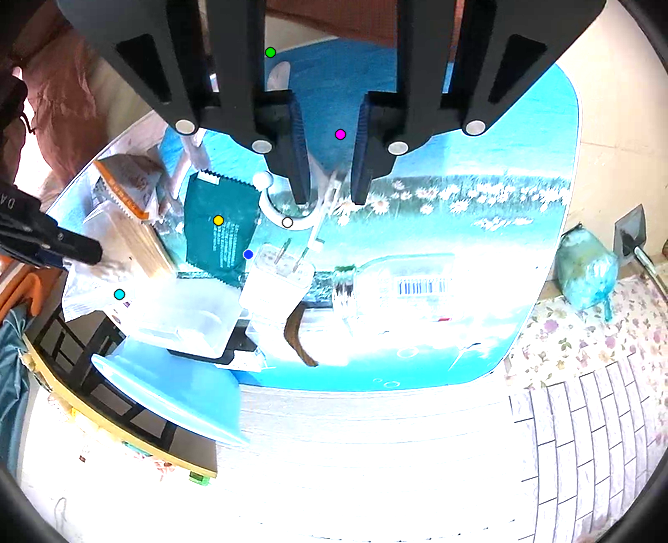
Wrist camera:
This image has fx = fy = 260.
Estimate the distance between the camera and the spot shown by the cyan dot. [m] Approximately 0.130 metres
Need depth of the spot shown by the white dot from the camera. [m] Approximately 0.147 metres
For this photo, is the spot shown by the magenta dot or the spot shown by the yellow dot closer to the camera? The spot shown by the magenta dot
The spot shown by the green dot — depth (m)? Approximately 0.092 metres
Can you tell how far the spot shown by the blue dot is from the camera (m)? Approximately 0.174 metres
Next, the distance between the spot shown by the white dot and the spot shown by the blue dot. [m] Approximately 0.046 metres
